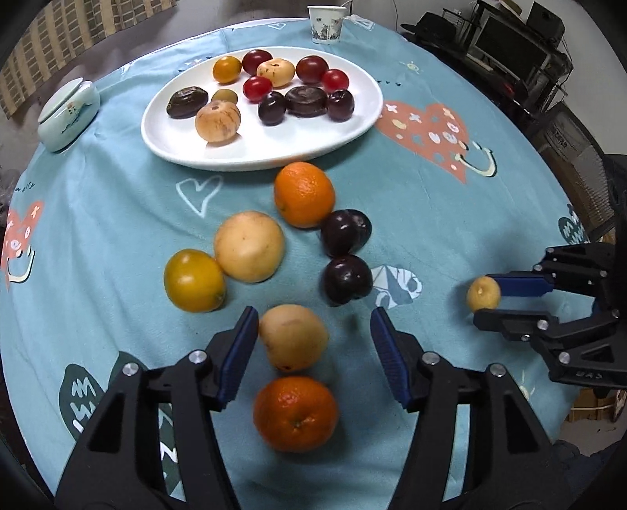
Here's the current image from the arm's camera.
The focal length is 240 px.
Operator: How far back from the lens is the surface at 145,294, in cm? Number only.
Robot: 14.0
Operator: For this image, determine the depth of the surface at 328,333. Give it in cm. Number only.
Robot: 14.4
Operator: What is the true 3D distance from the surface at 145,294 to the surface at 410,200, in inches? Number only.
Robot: 8.8
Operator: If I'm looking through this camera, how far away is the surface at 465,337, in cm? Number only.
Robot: 14.7
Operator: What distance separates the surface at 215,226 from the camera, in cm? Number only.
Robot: 16.5
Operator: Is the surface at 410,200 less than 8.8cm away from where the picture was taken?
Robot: No.
